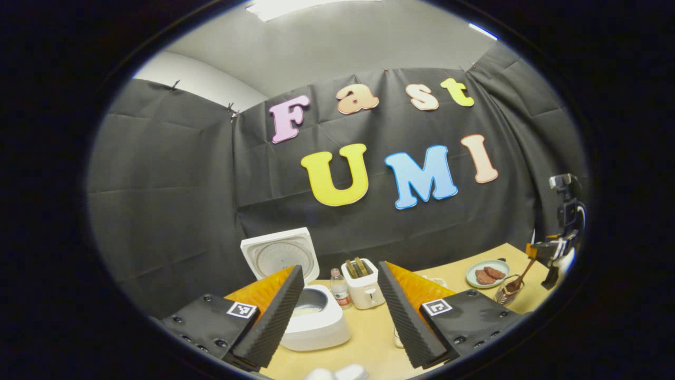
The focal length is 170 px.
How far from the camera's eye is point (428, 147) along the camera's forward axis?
745mm

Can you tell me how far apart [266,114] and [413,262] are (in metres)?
1.357

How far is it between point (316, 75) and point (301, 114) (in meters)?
1.946

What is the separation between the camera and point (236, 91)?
1.694 m

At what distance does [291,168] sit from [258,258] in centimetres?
57.0

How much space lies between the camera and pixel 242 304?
0.066 meters

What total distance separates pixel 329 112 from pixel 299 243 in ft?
2.621

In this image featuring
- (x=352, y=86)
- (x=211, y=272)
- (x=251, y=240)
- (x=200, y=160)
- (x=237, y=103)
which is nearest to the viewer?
(x=251, y=240)

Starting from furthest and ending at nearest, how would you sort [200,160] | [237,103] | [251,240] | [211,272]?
[237,103] → [200,160] → [211,272] → [251,240]

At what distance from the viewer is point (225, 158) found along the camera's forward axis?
3.002 feet

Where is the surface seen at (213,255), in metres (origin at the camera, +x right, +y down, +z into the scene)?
(-0.666, 0.379, 0.654)

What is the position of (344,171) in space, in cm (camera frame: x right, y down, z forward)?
(3.1, -11.8, 84.3)

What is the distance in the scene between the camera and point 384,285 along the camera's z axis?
0.118 m

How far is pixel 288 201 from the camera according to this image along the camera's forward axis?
0.884 m

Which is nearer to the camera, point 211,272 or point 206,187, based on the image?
point 211,272

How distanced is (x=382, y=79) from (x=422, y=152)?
22.11 inches

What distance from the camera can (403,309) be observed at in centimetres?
7.1

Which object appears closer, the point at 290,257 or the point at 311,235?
the point at 290,257

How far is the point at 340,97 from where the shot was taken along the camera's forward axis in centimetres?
85.5

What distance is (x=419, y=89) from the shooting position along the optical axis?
73.5cm

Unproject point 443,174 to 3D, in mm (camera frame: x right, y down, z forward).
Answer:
(524, -98, 719)

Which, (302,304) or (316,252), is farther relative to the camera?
(316,252)

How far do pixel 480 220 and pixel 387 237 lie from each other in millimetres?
552
